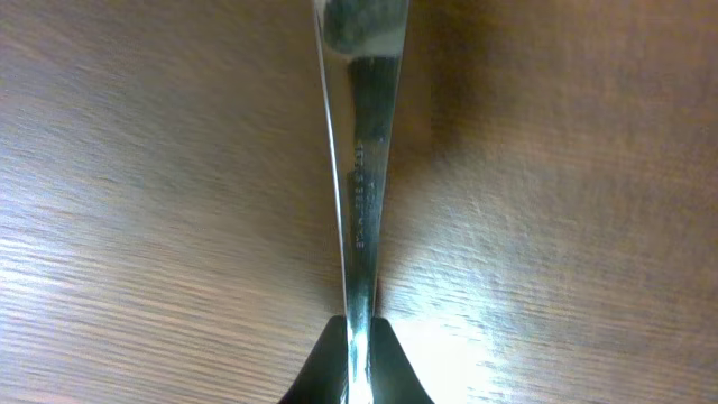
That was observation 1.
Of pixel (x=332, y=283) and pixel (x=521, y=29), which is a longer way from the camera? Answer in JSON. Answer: {"answer": "pixel (x=332, y=283)"}
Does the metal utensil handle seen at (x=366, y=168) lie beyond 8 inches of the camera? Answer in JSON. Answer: {"answer": false}
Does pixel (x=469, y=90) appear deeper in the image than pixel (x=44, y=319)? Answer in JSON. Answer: {"answer": false}
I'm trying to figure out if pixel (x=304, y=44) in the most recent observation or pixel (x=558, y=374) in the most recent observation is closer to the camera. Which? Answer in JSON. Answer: {"answer": "pixel (x=304, y=44) in the most recent observation"}
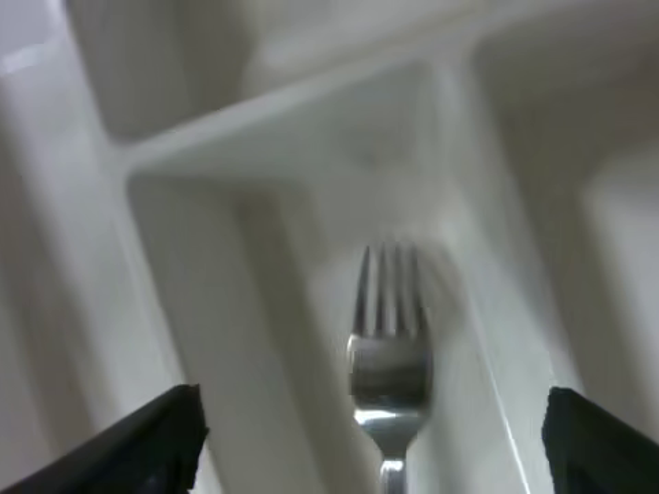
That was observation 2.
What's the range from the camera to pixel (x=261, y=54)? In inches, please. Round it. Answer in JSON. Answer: {"answer_in": 7}
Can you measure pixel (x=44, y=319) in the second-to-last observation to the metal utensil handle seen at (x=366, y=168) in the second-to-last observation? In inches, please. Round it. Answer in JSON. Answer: {"answer_in": 4}
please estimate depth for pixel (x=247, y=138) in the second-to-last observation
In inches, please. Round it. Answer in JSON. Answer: {"answer_in": 3}
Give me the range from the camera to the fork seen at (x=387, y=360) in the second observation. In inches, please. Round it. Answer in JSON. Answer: {"answer_in": 6}
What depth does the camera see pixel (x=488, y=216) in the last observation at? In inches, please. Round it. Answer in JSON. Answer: {"answer_in": 5}
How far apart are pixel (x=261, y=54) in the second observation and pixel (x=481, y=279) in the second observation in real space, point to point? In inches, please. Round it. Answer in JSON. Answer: {"answer_in": 5}
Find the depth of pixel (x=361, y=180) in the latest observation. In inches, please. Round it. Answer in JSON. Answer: {"answer_in": 6}
